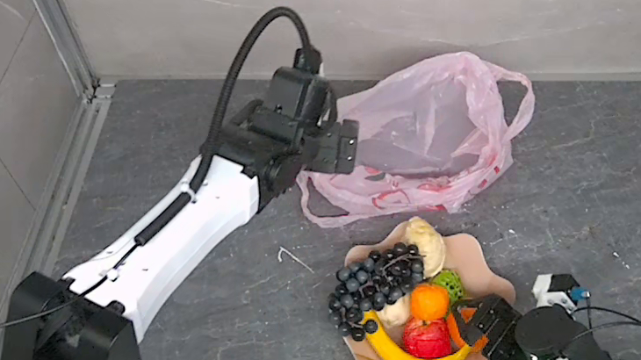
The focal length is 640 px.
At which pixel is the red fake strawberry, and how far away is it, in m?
(425, 337), 0.832 m
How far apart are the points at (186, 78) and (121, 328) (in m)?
0.86
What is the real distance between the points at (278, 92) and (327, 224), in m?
0.40
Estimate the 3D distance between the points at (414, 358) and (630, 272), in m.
0.39
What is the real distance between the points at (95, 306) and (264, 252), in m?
0.54
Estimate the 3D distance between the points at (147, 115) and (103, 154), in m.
0.11
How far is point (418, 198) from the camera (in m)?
0.93
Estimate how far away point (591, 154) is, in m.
1.12
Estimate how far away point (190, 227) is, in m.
0.53
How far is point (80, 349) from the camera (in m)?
0.44
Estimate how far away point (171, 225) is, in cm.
52.5
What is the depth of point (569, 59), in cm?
125.5
